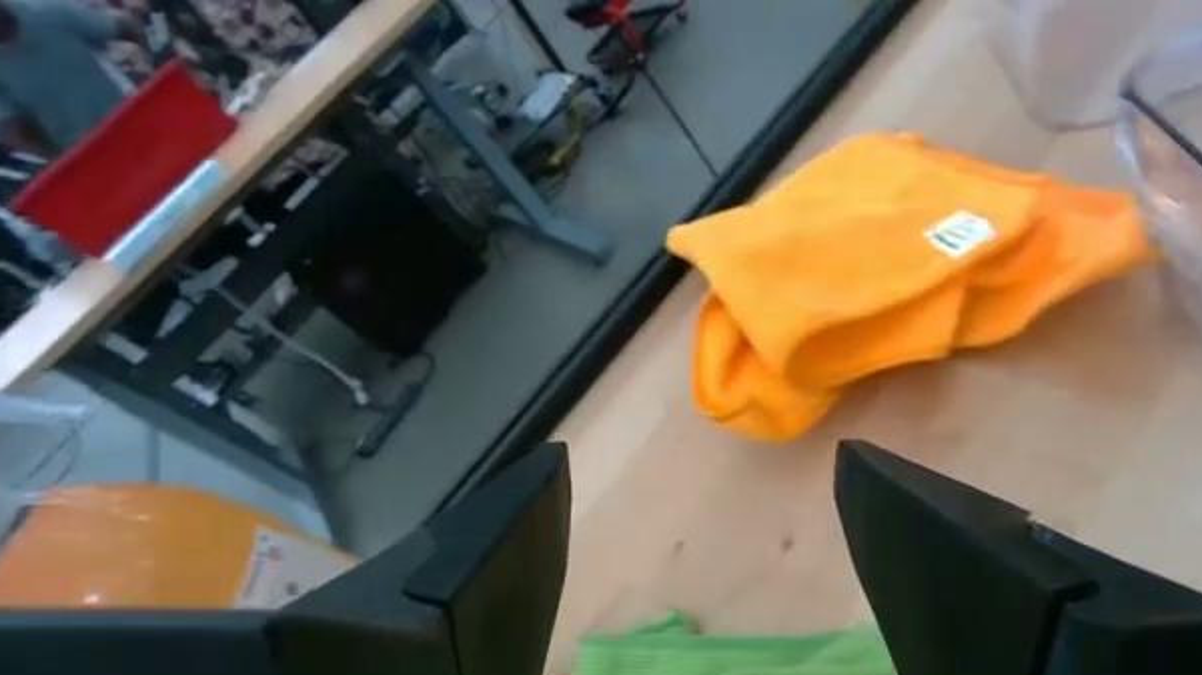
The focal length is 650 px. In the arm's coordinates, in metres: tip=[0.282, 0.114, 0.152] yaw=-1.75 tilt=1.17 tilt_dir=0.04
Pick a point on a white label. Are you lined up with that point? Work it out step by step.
White label: at (962, 231)
Spot straight below the gripper: below the picture
Gap right in the picture: about 0.087 m
Gap up in the picture: about 0.191 m
Picture right, in the arm's axes = (cos(yaw), sin(yaw)) = (cos(-1.75), sin(-1.75)) = (-0.178, -0.984)
Picture up, in the arm's axes = (-sin(yaw), cos(yaw)) = (0.984, -0.178)
Move = gap right * picture right + gap up * picture up = 0.087 * (-0.178, -0.984) + 0.191 * (0.984, -0.178) = (0.172, -0.120) m
New position = tip + move = (0.282, 0.114) + (0.172, -0.120) = (0.454, -0.006) m
Length of the move = sqrt(0.172^2 + (-0.120)^2) = 0.210 m
Lined up (within 0.02 m)? 0.210 >= 0.02, so no
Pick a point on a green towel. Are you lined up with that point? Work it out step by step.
Green towel: at (660, 673)
Spot straight below the gripper: below the picture
Gap right in the picture: about -0.080 m
Gap up in the picture: about 0.025 m
Picture right, in the arm's axes = (cos(yaw), sin(yaw)) = (cos(-1.75), sin(-1.75)) = (-0.178, -0.984)
Picture up, in the arm's axes = (-sin(yaw), cos(yaw)) = (0.984, -0.178)
Move = gap right * picture right + gap up * picture up = -0.080 * (-0.178, -0.984) + 0.025 * (0.984, -0.178) = (0.039, 0.074) m
New position = tip + move = (0.282, 0.114) + (0.039, 0.074) = (0.321, 0.188) m
Length of the move = sqrt(0.039^2 + 0.074^2) = 0.084 m
Lined up (within 0.02 m)? 0.084 >= 0.02, so no
